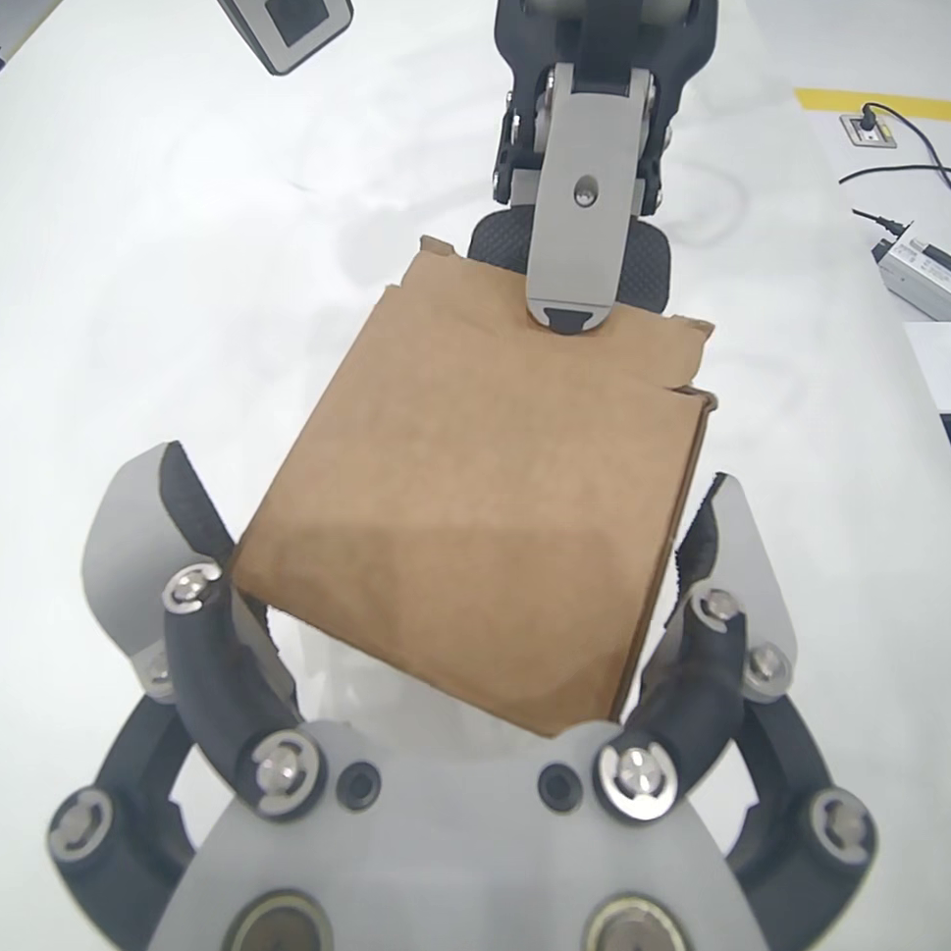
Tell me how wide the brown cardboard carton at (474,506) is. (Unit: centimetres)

8.3 centimetres

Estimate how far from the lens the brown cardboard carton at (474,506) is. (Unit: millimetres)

97 millimetres

